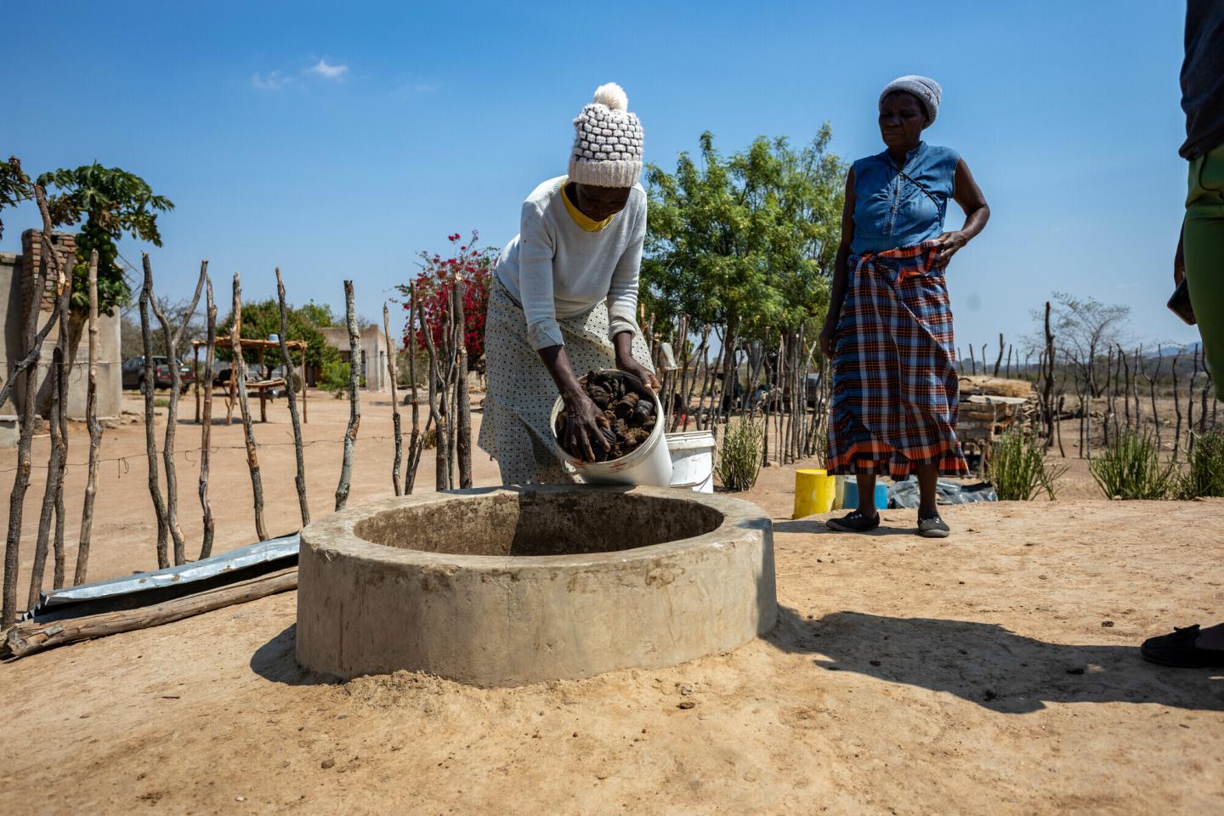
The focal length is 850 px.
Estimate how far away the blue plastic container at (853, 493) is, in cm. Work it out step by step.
Edge pixels: (842, 493), (889, 494)
True size ≈ 29.4 cm
Apparent size = √((889 - 842)² + (494 - 493)²) = 47 px
Distance from the camera = focal length · true size / apparent size = 850 · 29.4 / 47 = 531.7 cm
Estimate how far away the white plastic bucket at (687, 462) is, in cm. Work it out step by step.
Edge pixels: (695, 430), (695, 491)
True size ≈ 34.0 cm
Apparent size = 491 - 430 = 61 px
Distance from the camera = focal length · true size / apparent size = 850 · 34.0 / 61 = 473.8 cm
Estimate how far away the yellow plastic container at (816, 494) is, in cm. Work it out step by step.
Edge pixels: (807, 468), (807, 517)
True size ≈ 30.1 cm
Apparent size = 517 - 468 = 49 px
Distance from the camera = focal length · true size / apparent size = 850 · 30.1 / 49 = 522.1 cm
